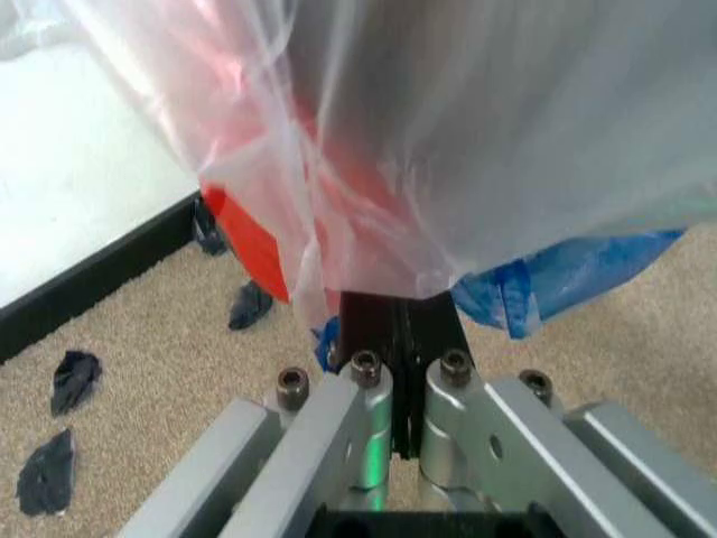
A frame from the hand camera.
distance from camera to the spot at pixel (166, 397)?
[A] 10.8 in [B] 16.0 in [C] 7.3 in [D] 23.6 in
B
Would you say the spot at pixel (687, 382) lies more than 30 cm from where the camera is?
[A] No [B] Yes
B
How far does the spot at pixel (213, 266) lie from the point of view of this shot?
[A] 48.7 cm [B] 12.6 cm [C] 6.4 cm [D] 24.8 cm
A
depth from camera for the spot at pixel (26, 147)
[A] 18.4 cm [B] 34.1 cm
B
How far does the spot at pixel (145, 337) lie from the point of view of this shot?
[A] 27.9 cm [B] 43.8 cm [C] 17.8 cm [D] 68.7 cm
B
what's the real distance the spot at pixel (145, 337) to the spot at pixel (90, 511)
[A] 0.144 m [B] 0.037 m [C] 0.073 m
A
